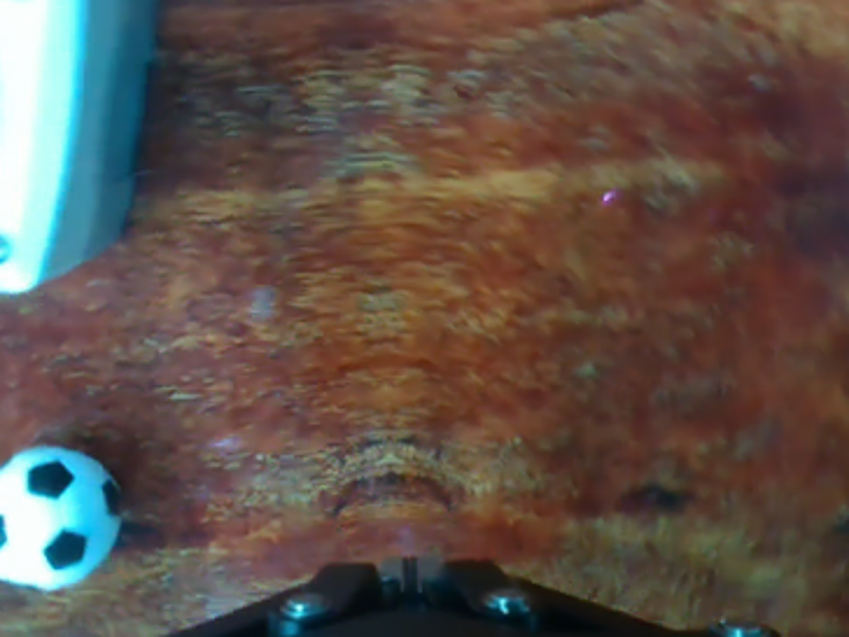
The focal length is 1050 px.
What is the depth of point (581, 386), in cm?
29.2
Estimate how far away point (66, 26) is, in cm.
19.9
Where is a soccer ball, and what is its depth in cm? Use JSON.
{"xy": [43, 514], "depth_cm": 25.4}
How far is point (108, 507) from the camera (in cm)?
26.5
